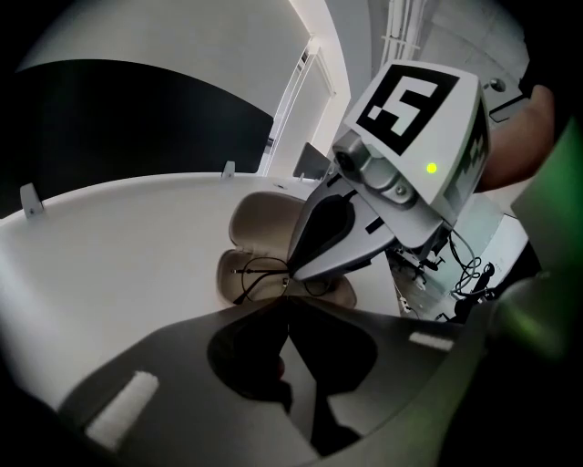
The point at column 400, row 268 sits 225.7cm from the camera.
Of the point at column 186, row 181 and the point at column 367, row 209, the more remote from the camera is the point at column 186, row 181.
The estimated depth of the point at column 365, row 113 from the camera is 6.8cm.
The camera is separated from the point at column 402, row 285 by 181.6cm.
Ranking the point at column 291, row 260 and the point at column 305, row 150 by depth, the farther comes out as the point at column 305, row 150.
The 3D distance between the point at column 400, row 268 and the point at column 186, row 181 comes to 327.5cm.
